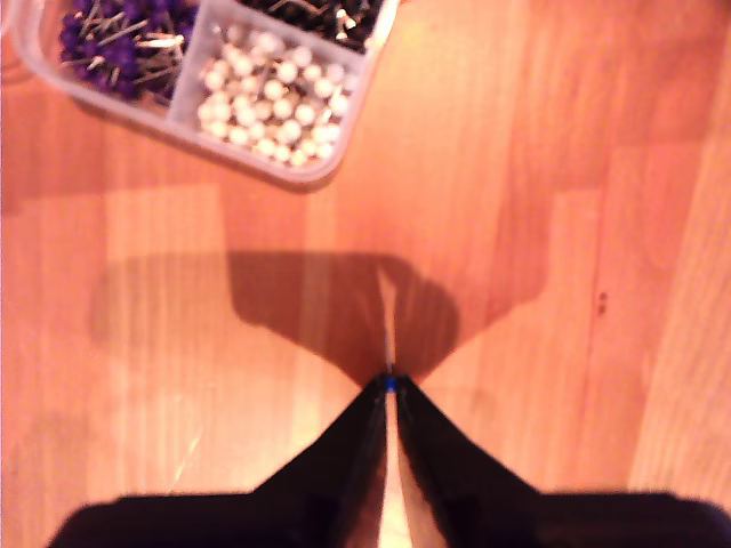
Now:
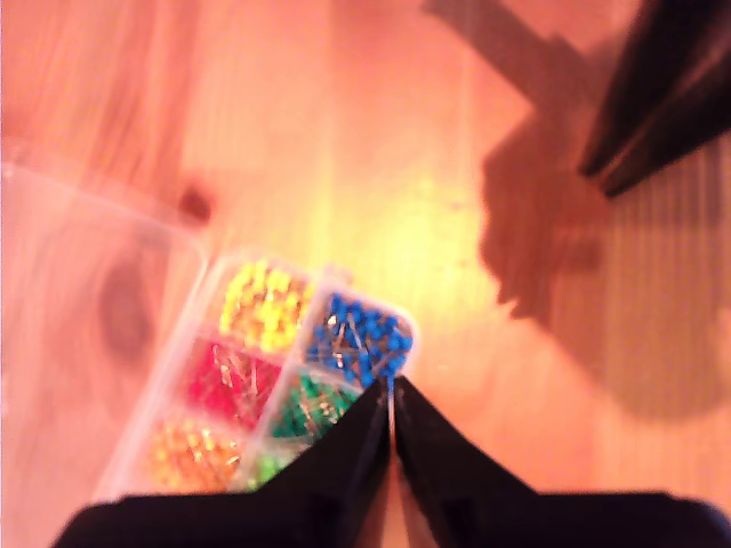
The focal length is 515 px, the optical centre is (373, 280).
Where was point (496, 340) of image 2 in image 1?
out of view
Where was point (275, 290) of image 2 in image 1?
out of view
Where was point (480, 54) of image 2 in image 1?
out of view
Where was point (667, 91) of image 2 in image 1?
moved
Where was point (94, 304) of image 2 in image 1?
out of view
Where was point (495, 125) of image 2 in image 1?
out of view
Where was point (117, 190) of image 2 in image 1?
out of view
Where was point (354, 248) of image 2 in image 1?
out of view
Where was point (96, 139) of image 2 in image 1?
out of view
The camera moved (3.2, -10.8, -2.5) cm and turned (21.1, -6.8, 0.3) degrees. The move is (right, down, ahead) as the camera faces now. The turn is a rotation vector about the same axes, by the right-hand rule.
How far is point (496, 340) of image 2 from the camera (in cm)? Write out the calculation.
Same point in image 1: out of view, so can't triangulate
Depth by eye ≈ 15.9 cm
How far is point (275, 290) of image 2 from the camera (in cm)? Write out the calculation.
Same point in image 1: out of view, so can't triangulate
Depth by eye ≈ 15.8 cm
